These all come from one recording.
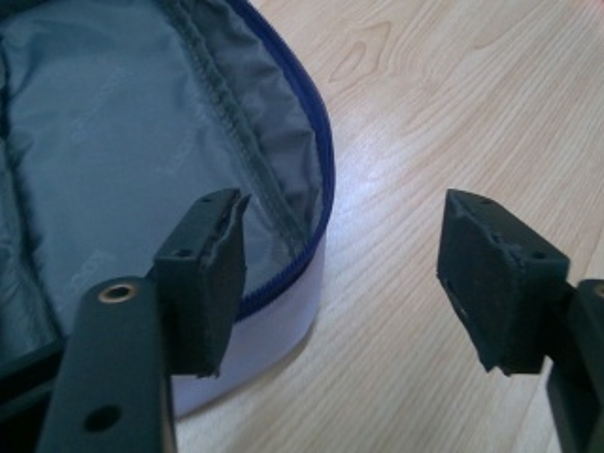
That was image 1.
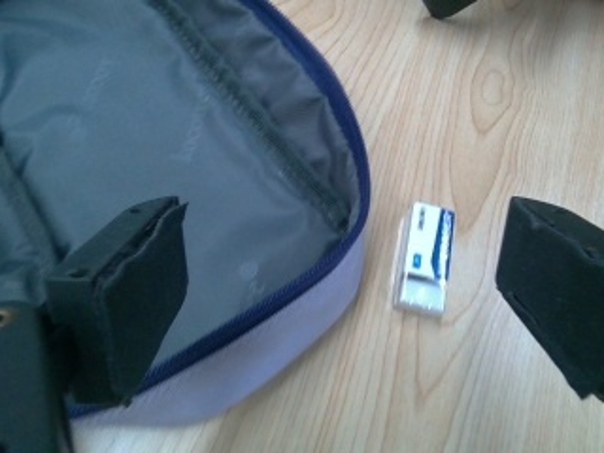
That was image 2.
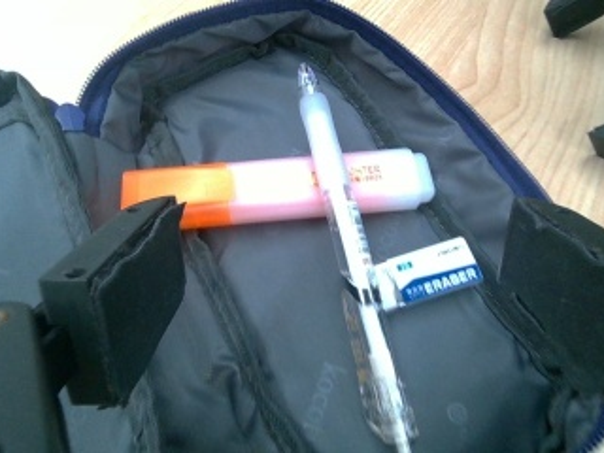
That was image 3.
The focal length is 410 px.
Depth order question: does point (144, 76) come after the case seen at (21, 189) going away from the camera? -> Yes.
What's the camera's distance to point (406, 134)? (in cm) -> Approximately 18.4 cm.
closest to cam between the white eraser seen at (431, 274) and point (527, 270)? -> Point (527, 270).
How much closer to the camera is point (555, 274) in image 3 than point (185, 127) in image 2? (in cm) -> 9.7 cm.
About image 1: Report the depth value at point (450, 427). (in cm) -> Approximately 14.4 cm.
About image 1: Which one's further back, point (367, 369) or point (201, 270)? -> Point (367, 369).
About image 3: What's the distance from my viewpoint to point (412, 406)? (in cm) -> Approximately 13.8 cm.
